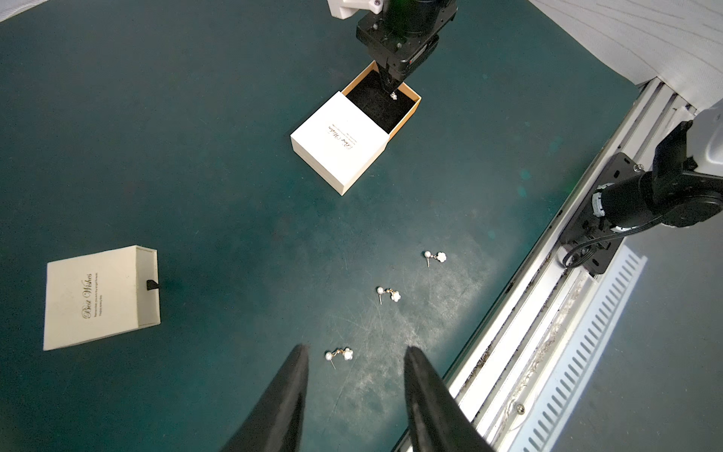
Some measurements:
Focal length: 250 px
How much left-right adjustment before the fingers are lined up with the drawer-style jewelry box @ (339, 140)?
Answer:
Approximately 0.9 in left.
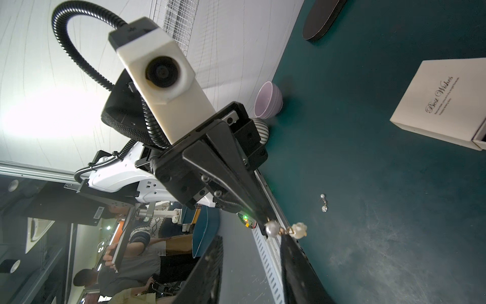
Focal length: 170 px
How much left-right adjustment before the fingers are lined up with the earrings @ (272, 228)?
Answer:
Approximately 0.6 in right.
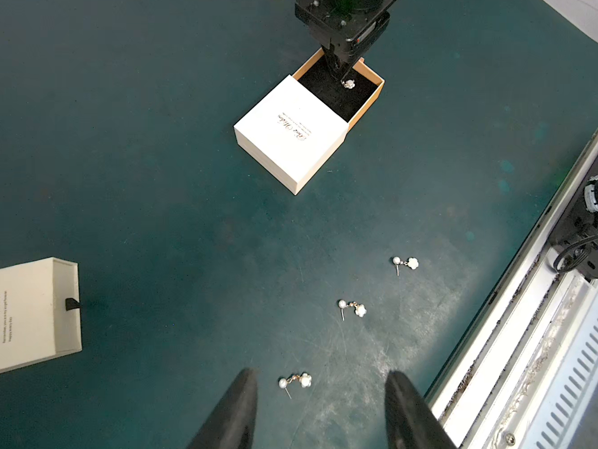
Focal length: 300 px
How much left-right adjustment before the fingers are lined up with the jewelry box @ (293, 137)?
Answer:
Approximately 1.2 in left.
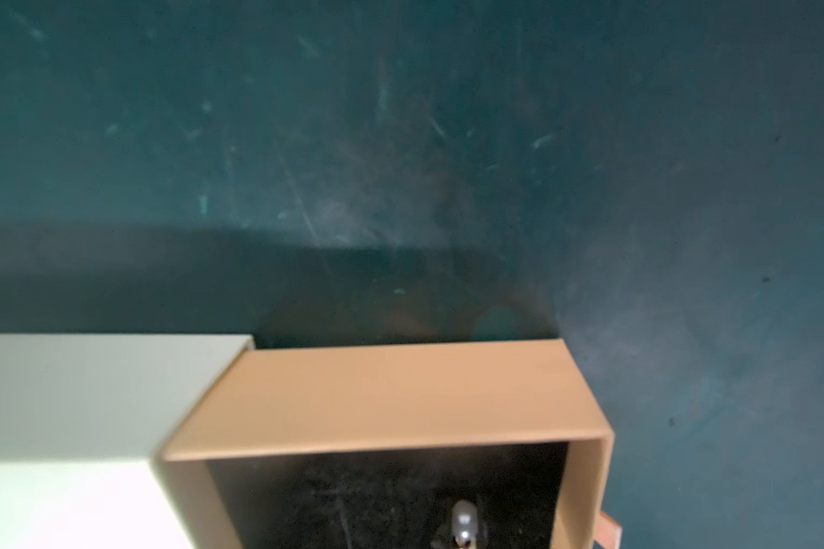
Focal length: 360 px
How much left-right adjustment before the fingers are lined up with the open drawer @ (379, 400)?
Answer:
Approximately 0.6 in left.
